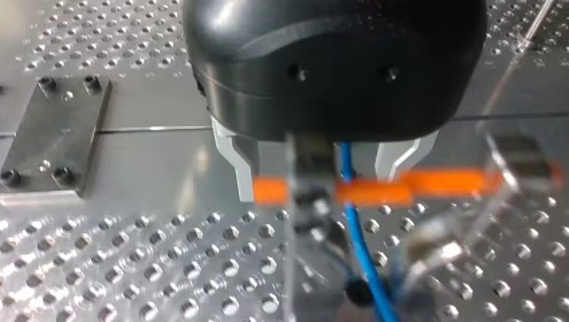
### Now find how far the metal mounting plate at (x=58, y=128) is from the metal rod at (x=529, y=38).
Estimated: 35.7 centimetres.

